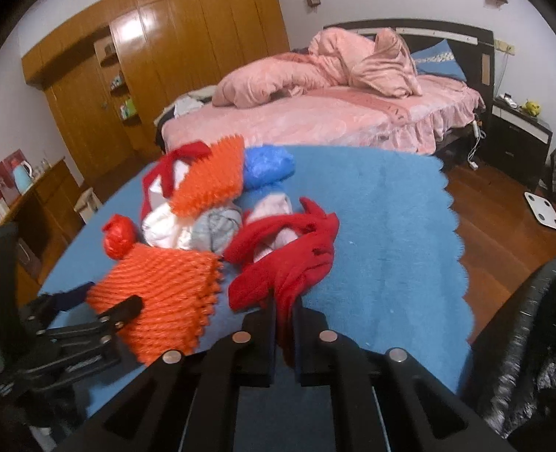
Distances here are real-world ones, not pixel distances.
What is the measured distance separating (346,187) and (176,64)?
3.023 metres

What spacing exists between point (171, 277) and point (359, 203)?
183mm

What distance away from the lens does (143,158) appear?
2545 mm

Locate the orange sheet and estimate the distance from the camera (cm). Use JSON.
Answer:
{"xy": [162, 297], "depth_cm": 14.9}

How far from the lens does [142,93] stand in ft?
6.762

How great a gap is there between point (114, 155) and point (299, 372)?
3.631 metres

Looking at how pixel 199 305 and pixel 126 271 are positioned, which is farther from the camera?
pixel 126 271

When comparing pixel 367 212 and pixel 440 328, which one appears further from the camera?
pixel 367 212

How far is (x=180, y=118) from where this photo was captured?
116.4cm

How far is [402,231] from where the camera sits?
177 millimetres

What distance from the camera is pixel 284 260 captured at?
12.9 centimetres

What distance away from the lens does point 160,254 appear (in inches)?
6.88

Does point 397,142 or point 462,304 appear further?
point 397,142

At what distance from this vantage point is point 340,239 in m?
0.185

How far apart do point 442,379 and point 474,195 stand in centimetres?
123.0

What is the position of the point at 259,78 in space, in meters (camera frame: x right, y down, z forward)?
(-0.077, -0.587, 0.757)

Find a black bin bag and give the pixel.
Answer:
[533,338]

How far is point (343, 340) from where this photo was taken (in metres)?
0.072

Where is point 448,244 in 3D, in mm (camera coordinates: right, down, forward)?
(152, 15, 160)
